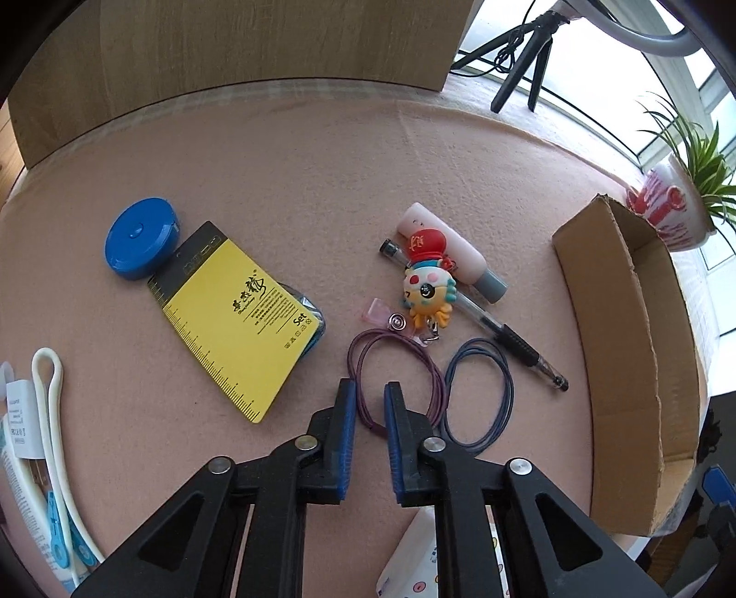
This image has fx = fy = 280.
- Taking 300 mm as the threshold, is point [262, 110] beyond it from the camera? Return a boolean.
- false
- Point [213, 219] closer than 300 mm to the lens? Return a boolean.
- true
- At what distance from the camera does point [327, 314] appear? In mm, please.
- 135 mm
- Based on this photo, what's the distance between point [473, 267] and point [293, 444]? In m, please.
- 0.120 m
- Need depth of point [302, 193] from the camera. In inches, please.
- 6.1 in
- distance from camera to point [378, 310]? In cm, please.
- 13.9 cm
